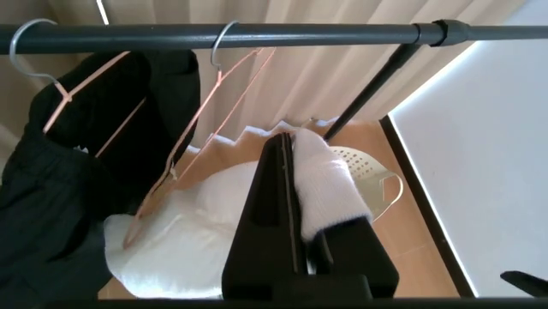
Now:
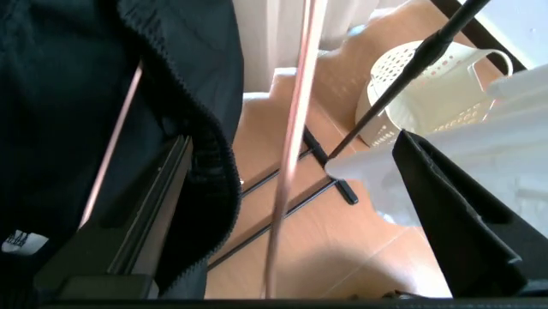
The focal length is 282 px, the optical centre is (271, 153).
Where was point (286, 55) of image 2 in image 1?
[258, 119]
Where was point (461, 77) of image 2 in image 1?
[375, 185]
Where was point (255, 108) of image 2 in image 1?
[220, 149]
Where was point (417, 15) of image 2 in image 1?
[368, 131]
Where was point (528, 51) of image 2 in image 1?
[429, 187]
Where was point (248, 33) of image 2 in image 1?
[232, 94]
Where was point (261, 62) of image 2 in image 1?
[235, 117]
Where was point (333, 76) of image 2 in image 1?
hidden
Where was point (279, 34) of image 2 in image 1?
[256, 103]
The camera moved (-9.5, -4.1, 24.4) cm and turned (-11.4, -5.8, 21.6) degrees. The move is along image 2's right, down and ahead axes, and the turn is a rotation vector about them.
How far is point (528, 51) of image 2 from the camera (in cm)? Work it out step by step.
In image 1: (429, 187)
Lens distortion: small
With the camera's turn undone = (429, 187) rotated by (11.4, 5.8, -21.6) degrees = (462, 61)
Parallax in x = 462 - 528 = -66 px
Pixels from centre = 462 - 271 = 191 px
Depth = (focal length × move right - pixels from centre × move ahead) / parallax = (282 × (-9.5) - 191 × 24.4) / (-66) = (-2679 - 4660.4) / (-66) = -7339.4 / (-66) = 111.2 cm
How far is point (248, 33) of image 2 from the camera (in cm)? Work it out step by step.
In image 1: (232, 94)
Lens distortion: small
With the camera's turn undone = (232, 94) rotated by (11.4, 5.8, -21.6) degrees = (228, 49)
Parallax in x = 228 - 248 = -20 px
Pixels from centre = 228 - 271 = -43 px
Depth = (focal length × move right - pixels from centre × move ahead) / parallax = (282 × (-9.5) - (-43) × 24.4) / (-20) = (-2679 - (-1049.2)) / (-20) = -1629.8 / (-20) = 81.5 cm
